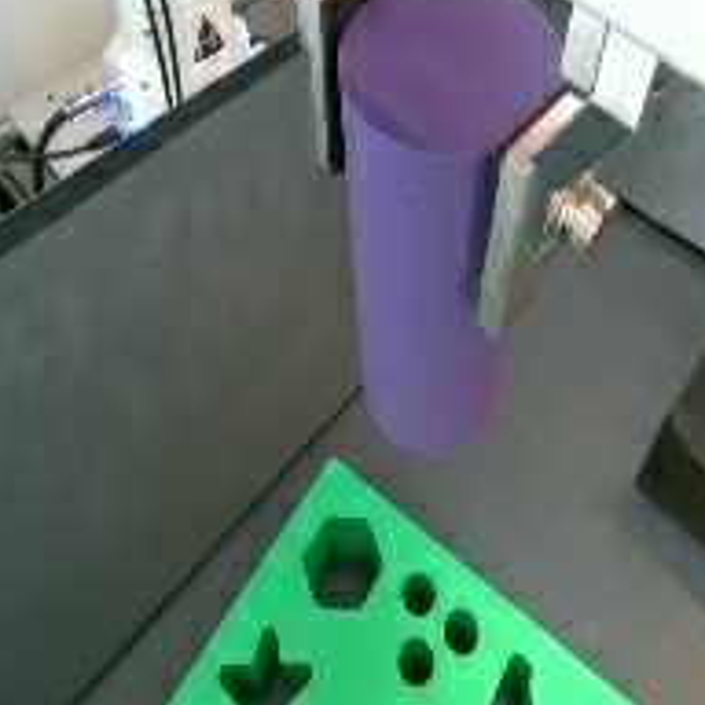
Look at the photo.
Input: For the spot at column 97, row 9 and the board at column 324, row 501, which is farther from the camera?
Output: the spot at column 97, row 9
